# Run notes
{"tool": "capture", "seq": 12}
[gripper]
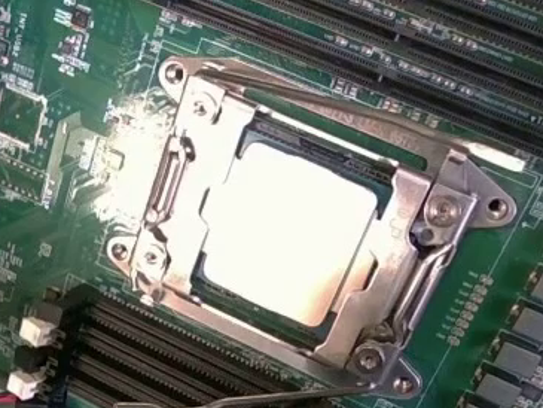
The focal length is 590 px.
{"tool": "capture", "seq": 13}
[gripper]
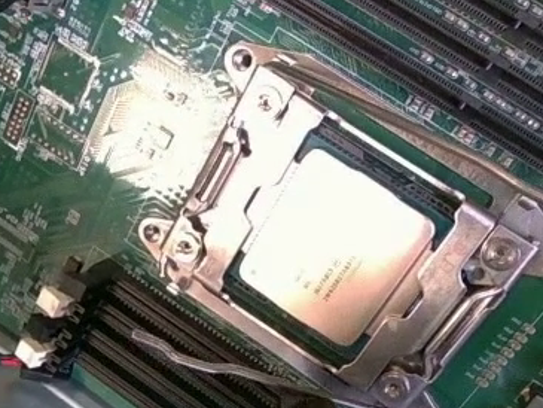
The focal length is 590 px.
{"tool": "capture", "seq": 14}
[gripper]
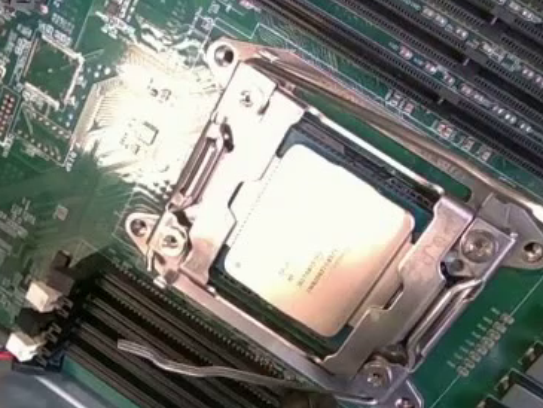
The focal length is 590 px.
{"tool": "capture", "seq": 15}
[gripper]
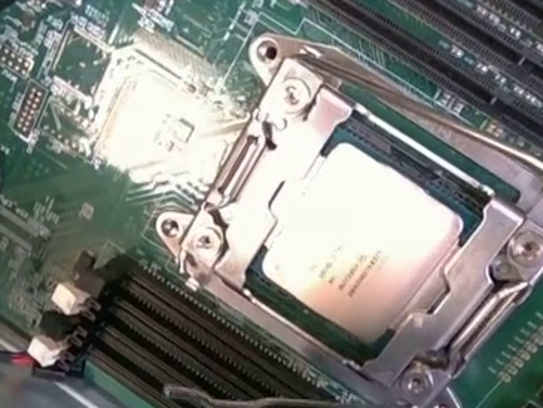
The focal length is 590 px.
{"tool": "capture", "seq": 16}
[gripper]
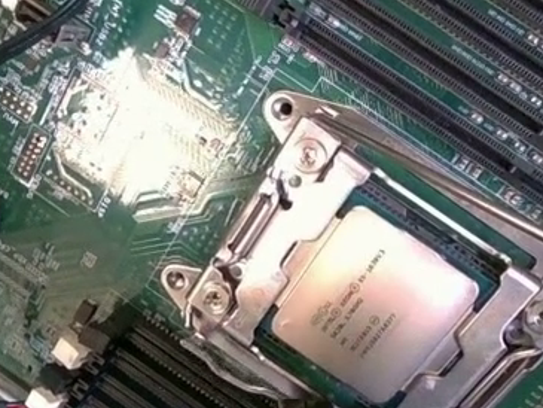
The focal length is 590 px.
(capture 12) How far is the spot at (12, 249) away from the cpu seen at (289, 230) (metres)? About 0.097 meters.
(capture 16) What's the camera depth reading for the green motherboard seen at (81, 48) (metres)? About 0.160 meters.
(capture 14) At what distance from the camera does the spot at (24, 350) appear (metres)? About 0.177 meters.
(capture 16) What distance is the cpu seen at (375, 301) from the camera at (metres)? About 0.147 meters.
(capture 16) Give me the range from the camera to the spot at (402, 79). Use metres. About 0.143 meters.
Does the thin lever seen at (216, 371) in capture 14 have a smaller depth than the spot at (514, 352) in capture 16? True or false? False.
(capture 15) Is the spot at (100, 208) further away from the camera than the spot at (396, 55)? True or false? True.
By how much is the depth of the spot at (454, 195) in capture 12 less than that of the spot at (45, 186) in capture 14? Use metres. 0.034 meters.
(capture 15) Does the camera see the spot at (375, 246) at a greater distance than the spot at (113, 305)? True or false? False.
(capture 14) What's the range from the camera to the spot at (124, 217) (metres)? About 0.178 meters.
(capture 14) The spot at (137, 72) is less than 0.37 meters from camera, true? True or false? True.
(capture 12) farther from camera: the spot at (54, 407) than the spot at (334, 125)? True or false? True.
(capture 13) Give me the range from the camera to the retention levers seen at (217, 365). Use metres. About 0.173 meters.
